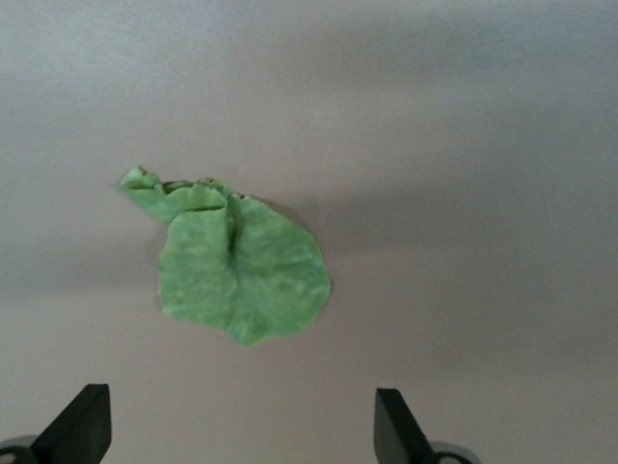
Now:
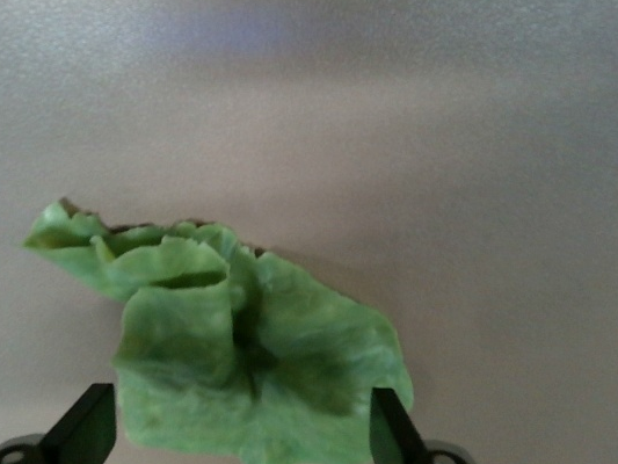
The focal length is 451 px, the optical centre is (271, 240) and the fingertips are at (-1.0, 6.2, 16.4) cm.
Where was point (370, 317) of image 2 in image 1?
[303, 236]
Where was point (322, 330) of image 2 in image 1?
[277, 241]
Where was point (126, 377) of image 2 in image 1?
[164, 274]
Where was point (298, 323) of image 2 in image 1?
[263, 235]
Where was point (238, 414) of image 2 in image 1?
[228, 294]
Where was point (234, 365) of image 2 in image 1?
[227, 261]
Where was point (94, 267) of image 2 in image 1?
[155, 201]
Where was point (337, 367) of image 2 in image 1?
[286, 264]
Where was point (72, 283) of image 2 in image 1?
[140, 213]
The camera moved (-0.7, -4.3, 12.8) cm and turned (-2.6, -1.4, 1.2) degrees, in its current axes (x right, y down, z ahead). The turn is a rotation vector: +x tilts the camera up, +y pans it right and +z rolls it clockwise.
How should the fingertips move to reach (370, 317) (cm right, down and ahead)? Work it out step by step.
Match in image 1: (303, 236)
Lens distortion: small
With the camera's turn undone = (303, 236) rotated by (2.6, 1.4, -1.2) degrees = (314, 215)
Shift in y = 215 - 317 = -102 px
Pixels from centre = 215 - 240 = -25 px
Depth = (focal length * move down - pixels from centre * move ahead) / shift = (451 * (-4.3) - (-25) * 12.8) / (-102) = (-1939.3 - (-320)) / (-102) = -1619.3 / (-102) = 15.9 cm
Right of the camera = (x - centre x) * depth / focal length = (370 - 271) * 15.9 / 451 = 3.5 cm
Down from the camera = (y - centre y) * depth / focal length = (317 - 240) * 15.9 / 451 = 2.7 cm
Offset = (right, down, depth) - fingertips = (3.5, 2.7, 15.9) - (-1.0, 6.2, 16.4) = (4.5, -3.5, -0.5) cm
Between the fingers? no
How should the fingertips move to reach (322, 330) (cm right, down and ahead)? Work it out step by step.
Match in image 1: (277, 241)
Lens distortion: small
With the camera's turn undone = (277, 241) rotated by (2.6, 1.4, -1.2) degrees = (288, 220)
Shift in y = 220 - 330 = -110 px
Pixels from centre = 220 - 240 = -20 px
Depth = (focal length * move down - pixels from centre * move ahead) / shift = (451 * (-4.3) - (-20) * 12.8) / (-110) = (-1939.3 - (-256)) / (-110) = -1683.3 / (-110) = 15.3 cm
Right of the camera = (x - centre x) * depth / focal length = (322 - 271) * 15.3 / 451 = 1.7 cm
Down from the camera = (y - centre y) * depth / focal length = (330 - 240) * 15.3 / 451 = 3.1 cm
Offset = (right, down, depth) - fingertips = (1.7, 3.1, 15.3) - (-1.0, 6.2, 16.4) = (2.7, -3.1, -1.1) cm
Between the fingers? no
